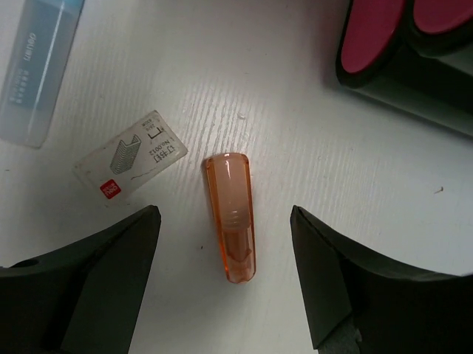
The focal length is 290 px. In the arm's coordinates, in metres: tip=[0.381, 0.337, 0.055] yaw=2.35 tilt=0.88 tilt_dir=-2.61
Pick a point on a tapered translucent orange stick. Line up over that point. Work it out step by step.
Tapered translucent orange stick: pixel (232, 218)
Going straight down, the gripper lands at: (212, 206)
Gap right in the picture ≈ 0.011 m
Gap up in the picture ≈ -0.007 m
Picture right, in the arm's axes = (cos(yaw), sin(yaw)) = (cos(2.35), sin(2.35)) = (-0.703, 0.711)
Picture up, in the arm's axes = (-sin(yaw), cos(yaw)) = (-0.711, -0.703)
Move = gap right × picture right + gap up × picture up = 0.011 × (-0.703, 0.711) + (-0.007) × (-0.711, -0.703) = (-0.003, 0.013) m
Target = tip + move = (0.381, 0.337) + (-0.003, 0.013) = (0.378, 0.350) m
Distance to move = √((-0.003)² + 0.013²) = 0.013 m
Lined up already (within 0.02 m)? 0.013 < 0.02, so yes
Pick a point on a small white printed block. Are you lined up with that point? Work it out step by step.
Small white printed block: pixel (128, 157)
Going straight down, the gripper lands at: (212, 206)
Gap right in the picture ≈ -0.048 m
Gap up in the picture ≈ 0.029 m
Picture right, in the arm's axes = (cos(yaw), sin(yaw)) = (cos(2.35), sin(2.35)) = (-0.703, 0.711)
Picture up, in the arm's axes = (-sin(yaw), cos(yaw)) = (-0.711, -0.703)
Move = gap right × picture right + gap up × picture up = -0.048 × (-0.703, 0.711) + 0.029 × (-0.711, -0.703) = (0.013, -0.055) m
Target = tip + move = (0.381, 0.337) + (0.013, -0.055) = (0.394, 0.282) m
Distance to move = √(0.013² + (-0.055)²) = 0.057 m
Lined up (within 0.02 m)? 0.057 ≥ 0.02, so no
